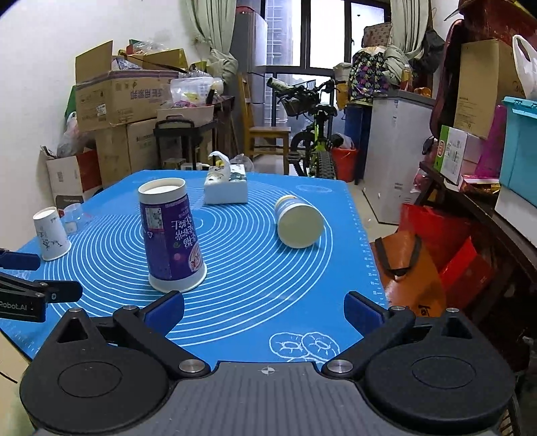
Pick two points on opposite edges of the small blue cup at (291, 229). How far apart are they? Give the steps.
Actual span ≈ 7.0 cm
Edge pixels: (283, 244), (308, 203)
Apparent span = sqrt((308 - 283)^2 + (244 - 203)^2) = 48 px
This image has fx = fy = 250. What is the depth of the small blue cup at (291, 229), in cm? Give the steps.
Depth = focal length * actual span / apparent span = 250 * 7.0 / 48 = 36.5 cm
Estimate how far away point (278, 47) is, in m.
2.412
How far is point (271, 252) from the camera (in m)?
0.364
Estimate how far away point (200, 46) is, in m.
1.524
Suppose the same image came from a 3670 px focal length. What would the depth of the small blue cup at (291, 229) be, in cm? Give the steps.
Depth = focal length * actual span / apparent span = 3670 * 7.0 / 48 = 535.2 cm
